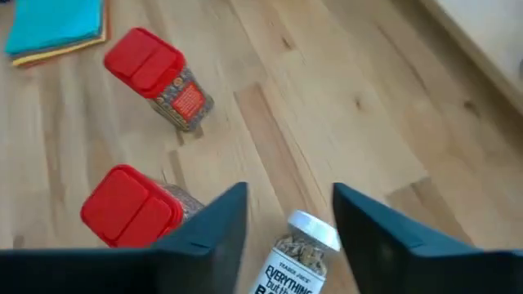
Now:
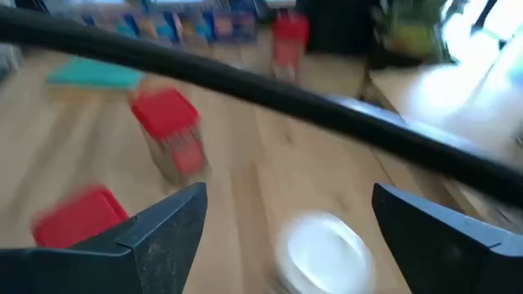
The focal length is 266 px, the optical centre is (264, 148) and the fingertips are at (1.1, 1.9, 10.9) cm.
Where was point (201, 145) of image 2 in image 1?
[195, 83]
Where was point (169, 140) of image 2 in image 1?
[162, 94]
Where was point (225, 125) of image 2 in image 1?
[213, 45]
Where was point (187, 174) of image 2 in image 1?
[193, 117]
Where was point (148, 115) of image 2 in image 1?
[127, 73]
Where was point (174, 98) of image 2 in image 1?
[145, 41]
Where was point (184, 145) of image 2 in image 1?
[178, 92]
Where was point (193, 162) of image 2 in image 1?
[194, 103]
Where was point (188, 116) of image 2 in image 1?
[170, 61]
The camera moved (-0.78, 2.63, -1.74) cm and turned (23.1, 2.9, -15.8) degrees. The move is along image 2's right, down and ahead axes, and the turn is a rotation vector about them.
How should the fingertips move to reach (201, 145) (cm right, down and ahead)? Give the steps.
In image 1: (195, 83)
Lens distortion: small
With the camera's turn undone = (195, 83) rotated by (-23.1, -2.9, 15.8) degrees = (188, 172)
Shift in y = 172 − 145 = 27 px
Pixels from centre = 172 − 148 = 24 px
Depth = (focal length × move down − pixels from centre × move ahead) ÷ shift = (266 × 2.63 − 24 × (-1.74)) ÷ 27 = (699.58 − (-41.76)) ÷ 27 = 741.34 ÷ 27 = 27.5 cm
Right of the camera = (x − centre x) × depth ÷ focal length = (201 − 264) × 27.5 ÷ 266 = -6.5 cm
Down from the camera = (y − centre y) × depth ÷ focal length = (145 − 148) × 27.5 ÷ 266 = -0.3 cm
From the fingertips = (right, down, depth) − fingertips = (-6.5, -0.3, 27.5) − (1.1, 1.9, 10.9) = (-7.6, -2.2, 16.6) cm
Between the fingers? no
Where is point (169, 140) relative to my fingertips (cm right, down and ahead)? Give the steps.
In image 1: (162, 94)
Lens distortion: small
With the camera's turn undone = (162, 94) rotated by (-23.1, -2.9, 15.8) degrees = (152, 173)
Shift in y = 173 − 140 = 33 px
Pixels from centre = 173 − 148 = 25 px
Depth = (focal length × move down − pixels from centre × move ahead) ÷ shift = (266 × 2.63 − 25 × (-1.74)) ÷ 33 = (699.58 − (-43.5)) ÷ 33 = 743.08 ÷ 33 = 22.5 cm
Right of the camera = (x − centre x) × depth ÷ focal length = (169 − 264) × 22.5 ÷ 266 = -8.0 cm
Down from the camera = (y − centre y) × depth ÷ focal length = (140 − 148) × 22.5 ÷ 266 = -0.7 cm
From the fingertips = (right, down, depth) − fingertips = (-8.0, -0.7, 22.5) − (1.1, 1.9, 10.9) = (-9.1, -2.6, 11.6) cm
Between the fingers? no
